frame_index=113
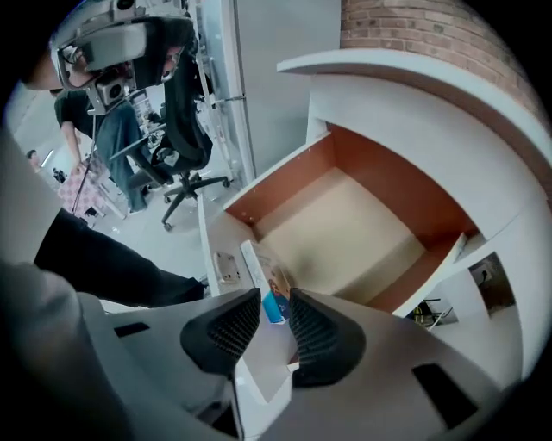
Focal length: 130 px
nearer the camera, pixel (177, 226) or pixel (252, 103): pixel (252, 103)
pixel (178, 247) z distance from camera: 107.5 cm
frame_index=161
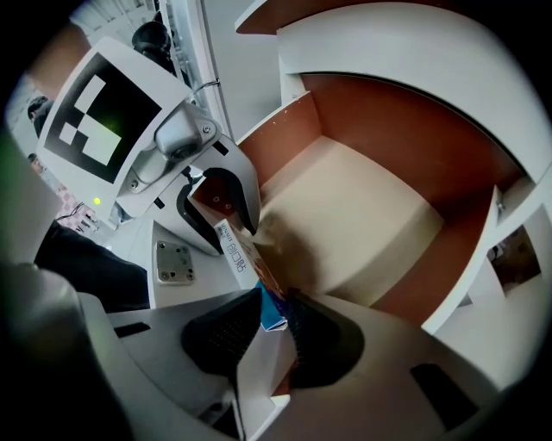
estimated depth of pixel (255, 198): 13.8 cm
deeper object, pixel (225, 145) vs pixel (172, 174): pixel (225, 145)
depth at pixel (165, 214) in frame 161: 9.2 cm
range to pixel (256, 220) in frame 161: 15.0 cm
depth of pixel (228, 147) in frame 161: 10.6 cm
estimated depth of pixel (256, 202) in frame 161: 14.1 cm
